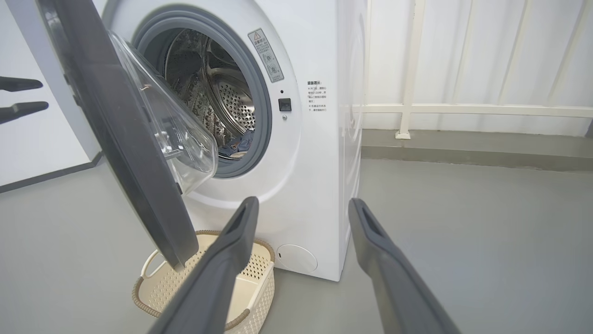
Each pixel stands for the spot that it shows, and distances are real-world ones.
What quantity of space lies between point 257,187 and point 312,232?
0.515 feet

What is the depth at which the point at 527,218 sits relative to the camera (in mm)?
701

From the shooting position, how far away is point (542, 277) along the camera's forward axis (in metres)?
0.519

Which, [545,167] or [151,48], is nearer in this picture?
[151,48]

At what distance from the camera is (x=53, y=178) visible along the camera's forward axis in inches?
53.51

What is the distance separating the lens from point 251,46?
36.4 centimetres

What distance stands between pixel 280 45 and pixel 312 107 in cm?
10.7

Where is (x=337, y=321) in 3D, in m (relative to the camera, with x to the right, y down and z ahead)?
(0.089, 0.341, 0.489)

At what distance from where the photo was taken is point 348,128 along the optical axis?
454mm

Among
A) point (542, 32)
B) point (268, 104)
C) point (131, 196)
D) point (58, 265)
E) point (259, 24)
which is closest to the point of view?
point (131, 196)

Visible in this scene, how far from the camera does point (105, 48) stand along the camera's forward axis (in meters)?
0.167

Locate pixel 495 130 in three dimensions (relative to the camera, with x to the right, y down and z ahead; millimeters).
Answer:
(992, -179, 1098)

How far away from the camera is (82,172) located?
1.414 metres

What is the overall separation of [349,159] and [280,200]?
178 millimetres

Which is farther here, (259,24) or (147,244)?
(147,244)

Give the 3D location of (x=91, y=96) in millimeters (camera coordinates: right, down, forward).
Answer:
(-151, -51, 159)

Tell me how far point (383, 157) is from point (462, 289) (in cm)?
71.7

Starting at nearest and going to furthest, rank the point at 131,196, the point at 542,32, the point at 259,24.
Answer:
1. the point at 131,196
2. the point at 259,24
3. the point at 542,32

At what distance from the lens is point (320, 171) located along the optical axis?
41.6 cm

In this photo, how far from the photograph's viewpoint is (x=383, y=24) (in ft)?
3.149

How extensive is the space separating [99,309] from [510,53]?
166.5 centimetres

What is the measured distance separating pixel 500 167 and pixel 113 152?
1.356m

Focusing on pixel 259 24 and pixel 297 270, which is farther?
pixel 297 270
